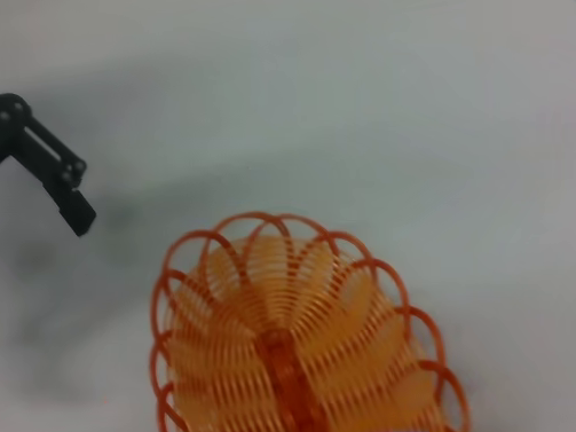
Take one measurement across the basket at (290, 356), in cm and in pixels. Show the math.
Real size ≈ 12.2 cm
Edge pixels: (158, 409), (412, 306)
Size in the image = √((412 - 158)² + (409 - 306)²) = 274 px
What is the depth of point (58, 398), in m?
0.347
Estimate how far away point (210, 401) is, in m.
0.322
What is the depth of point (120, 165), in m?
0.454
